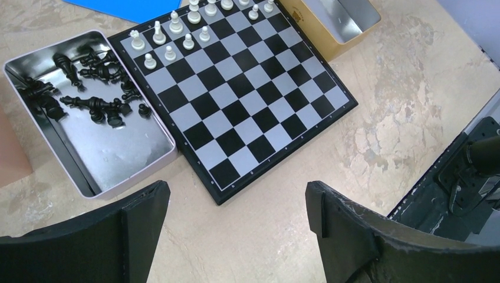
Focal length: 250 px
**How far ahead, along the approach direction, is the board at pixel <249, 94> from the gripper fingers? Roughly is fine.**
about 0.23 metres

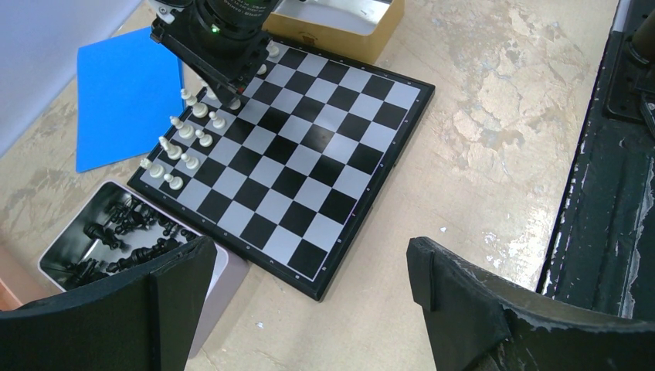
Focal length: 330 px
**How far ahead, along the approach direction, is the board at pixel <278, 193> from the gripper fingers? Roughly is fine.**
about 0.16 metres

